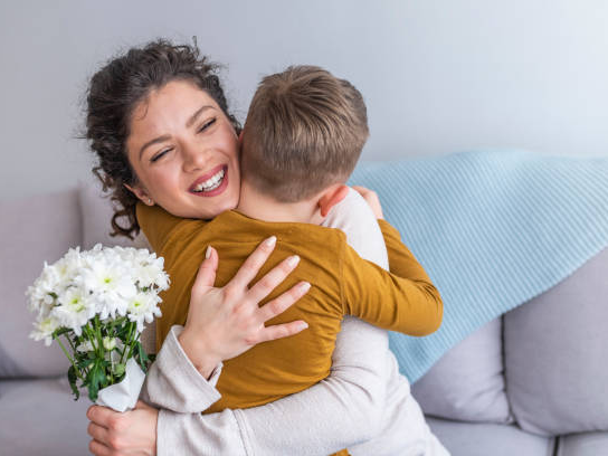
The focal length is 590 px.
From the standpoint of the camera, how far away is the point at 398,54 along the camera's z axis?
1.83 metres

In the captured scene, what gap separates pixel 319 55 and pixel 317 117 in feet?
3.36

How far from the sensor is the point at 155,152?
113 cm

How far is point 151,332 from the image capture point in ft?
4.11

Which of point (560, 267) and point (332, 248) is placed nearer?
point (332, 248)

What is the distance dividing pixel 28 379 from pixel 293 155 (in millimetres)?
1639

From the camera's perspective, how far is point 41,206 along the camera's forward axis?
2126mm

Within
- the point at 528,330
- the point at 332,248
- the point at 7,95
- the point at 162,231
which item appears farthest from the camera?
the point at 7,95

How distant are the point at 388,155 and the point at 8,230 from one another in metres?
1.36

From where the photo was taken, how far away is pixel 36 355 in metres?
2.05

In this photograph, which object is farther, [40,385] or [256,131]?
[40,385]

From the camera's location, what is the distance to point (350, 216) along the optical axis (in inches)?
44.4

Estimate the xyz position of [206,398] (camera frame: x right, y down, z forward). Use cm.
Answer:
(-16, 29, 100)

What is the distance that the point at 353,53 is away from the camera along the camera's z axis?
1.88 meters

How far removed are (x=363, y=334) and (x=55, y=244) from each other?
1399mm

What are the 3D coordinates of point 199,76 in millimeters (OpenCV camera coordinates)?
(-222, -322, 1255)

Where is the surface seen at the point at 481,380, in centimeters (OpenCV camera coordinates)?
(45, 39, 150)

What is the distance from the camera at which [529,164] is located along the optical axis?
5.01 feet

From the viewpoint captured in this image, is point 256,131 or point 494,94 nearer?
point 256,131

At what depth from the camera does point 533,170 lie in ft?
4.95

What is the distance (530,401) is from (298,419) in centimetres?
73

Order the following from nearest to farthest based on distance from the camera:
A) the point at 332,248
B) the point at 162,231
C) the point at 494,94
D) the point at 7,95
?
the point at 332,248
the point at 162,231
the point at 494,94
the point at 7,95

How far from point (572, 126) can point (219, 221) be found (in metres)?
1.17
